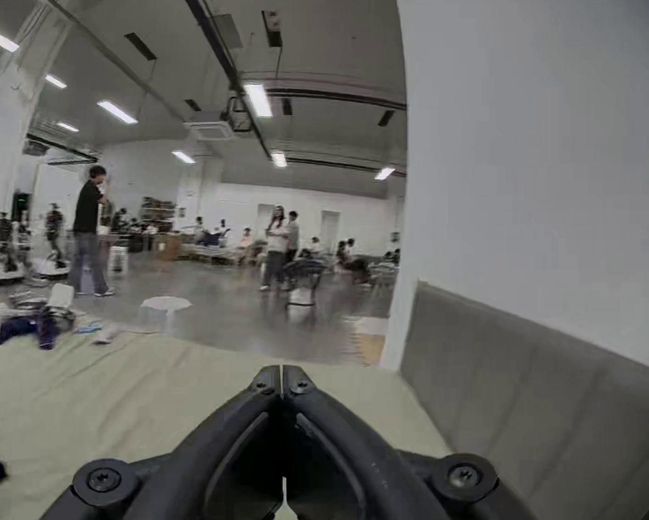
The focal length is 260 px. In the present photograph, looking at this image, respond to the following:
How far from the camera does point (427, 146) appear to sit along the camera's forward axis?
3.994ft

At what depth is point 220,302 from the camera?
3.502 m

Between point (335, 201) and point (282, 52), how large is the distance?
5036 millimetres

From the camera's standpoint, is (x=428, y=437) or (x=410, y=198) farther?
(x=410, y=198)

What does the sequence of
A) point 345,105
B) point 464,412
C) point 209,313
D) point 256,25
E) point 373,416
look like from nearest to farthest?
point 464,412
point 373,416
point 209,313
point 256,25
point 345,105

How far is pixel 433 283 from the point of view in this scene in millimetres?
1064

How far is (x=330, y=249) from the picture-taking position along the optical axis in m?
8.860

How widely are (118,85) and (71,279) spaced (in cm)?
669.0

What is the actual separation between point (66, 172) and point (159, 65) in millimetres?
3836

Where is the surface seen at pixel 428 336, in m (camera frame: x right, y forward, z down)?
(0.366, 0.851, 0.263)

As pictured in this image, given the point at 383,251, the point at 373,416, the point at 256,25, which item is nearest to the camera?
the point at 373,416

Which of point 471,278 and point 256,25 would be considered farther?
point 256,25

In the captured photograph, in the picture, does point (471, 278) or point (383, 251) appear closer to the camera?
point (471, 278)

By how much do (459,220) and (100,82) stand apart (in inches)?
372.79

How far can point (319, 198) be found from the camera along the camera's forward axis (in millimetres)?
8746

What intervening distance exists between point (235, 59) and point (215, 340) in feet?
21.514

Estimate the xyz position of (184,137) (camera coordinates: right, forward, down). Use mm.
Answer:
(-5238, 8319, -4747)

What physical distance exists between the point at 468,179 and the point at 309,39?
5.849 meters

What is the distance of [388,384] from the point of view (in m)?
0.917

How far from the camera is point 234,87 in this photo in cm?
388.0

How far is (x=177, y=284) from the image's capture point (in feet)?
13.409

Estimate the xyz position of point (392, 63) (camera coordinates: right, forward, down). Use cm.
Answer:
(180.9, 500.8, -460.0)

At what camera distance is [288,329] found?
2900 millimetres
